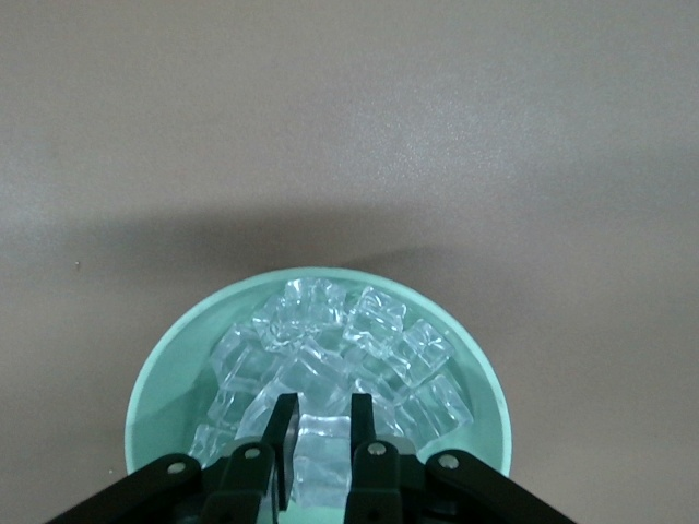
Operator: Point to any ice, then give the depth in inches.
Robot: (360, 340), 6.8 in
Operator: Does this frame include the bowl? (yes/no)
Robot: Yes
